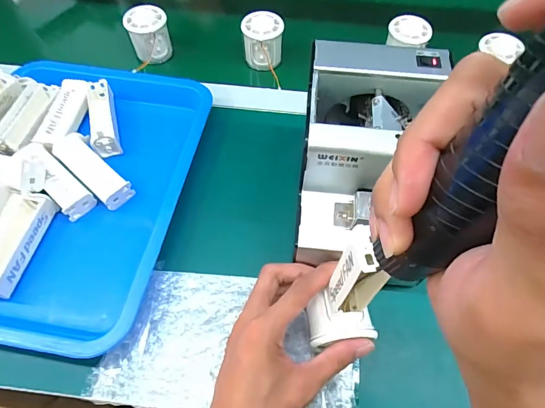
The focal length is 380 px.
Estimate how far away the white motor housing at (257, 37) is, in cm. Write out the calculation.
Endpoints: (262, 10), (262, 71)
True size ≈ 8.6 cm
Apparent size = 71 - 10 = 61 px
Distance = focal length × true size / apparent size = 380 × 8.6 / 61 = 53.6 cm
